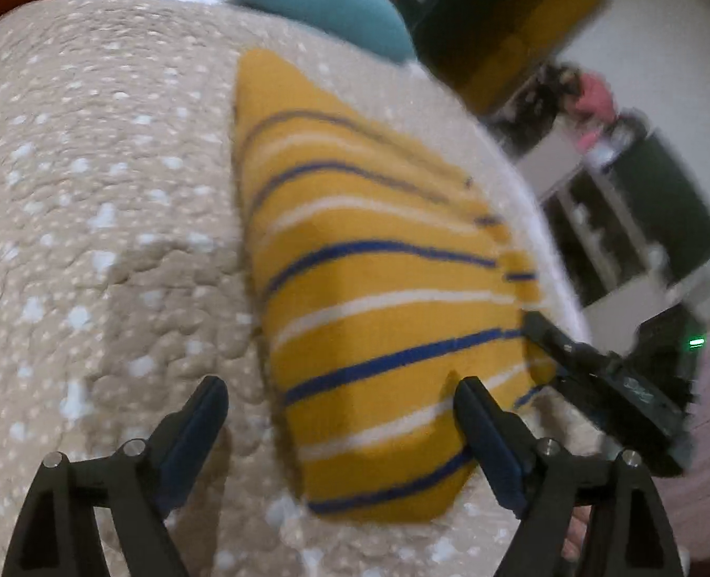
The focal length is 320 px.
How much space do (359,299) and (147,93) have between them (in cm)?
24.1

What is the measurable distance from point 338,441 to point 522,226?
1.367 ft

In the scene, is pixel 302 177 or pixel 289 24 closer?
pixel 302 177

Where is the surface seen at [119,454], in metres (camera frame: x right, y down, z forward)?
(-0.060, 0.043, 0.058)

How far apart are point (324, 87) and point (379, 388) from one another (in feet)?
1.10

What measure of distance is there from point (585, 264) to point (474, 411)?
171.7 centimetres

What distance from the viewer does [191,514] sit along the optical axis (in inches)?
3.59

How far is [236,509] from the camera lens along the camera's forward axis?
0.333 feet

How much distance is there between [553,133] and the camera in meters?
1.34

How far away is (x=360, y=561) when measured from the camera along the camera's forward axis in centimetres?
11.1

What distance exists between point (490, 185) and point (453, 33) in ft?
9.78

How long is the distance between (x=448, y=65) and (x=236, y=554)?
3206 mm

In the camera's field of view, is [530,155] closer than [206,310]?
No

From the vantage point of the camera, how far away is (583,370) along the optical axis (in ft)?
0.55

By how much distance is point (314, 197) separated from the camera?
126 millimetres

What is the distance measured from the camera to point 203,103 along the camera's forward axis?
20.7 cm

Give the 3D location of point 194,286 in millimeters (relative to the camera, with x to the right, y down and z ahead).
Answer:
(-77, -1, 142)

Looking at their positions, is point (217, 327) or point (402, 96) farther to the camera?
point (402, 96)

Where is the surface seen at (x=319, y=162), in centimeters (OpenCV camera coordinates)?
(-1.6, -5.7, 13.6)

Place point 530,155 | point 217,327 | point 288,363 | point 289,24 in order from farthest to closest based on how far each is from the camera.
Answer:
point 530,155 → point 289,24 → point 217,327 → point 288,363

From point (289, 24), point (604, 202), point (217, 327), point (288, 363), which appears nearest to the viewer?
point (288, 363)

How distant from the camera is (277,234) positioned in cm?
12.7

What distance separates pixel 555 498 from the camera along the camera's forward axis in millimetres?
51
